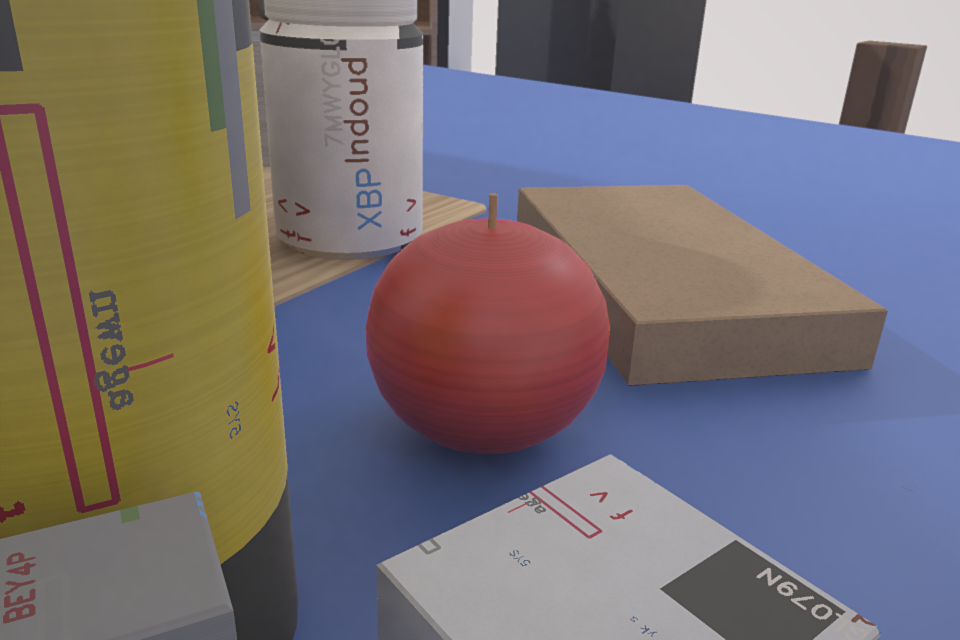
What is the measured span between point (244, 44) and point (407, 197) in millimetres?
269

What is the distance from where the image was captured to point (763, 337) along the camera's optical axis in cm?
29.4

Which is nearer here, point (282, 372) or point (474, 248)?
point (474, 248)

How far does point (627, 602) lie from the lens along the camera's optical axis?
15.6 centimetres

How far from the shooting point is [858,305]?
0.30 meters

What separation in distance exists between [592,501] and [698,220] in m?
0.25

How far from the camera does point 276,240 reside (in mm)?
420

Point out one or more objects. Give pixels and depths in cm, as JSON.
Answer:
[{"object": "box", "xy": [703, 288], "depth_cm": 31.2}]

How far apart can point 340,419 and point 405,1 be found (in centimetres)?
20.6

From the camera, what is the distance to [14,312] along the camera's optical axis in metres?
0.11

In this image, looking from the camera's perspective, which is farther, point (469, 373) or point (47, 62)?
point (469, 373)

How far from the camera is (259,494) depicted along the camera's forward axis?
0.495 ft

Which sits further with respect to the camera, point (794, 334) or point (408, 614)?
point (794, 334)

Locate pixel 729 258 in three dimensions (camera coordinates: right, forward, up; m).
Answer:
(0.110, 0.346, 0.027)

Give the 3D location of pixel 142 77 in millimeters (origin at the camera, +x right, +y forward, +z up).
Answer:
(-46, 107, 33)

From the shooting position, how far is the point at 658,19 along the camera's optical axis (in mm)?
2616

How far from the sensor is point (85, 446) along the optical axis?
0.12 meters
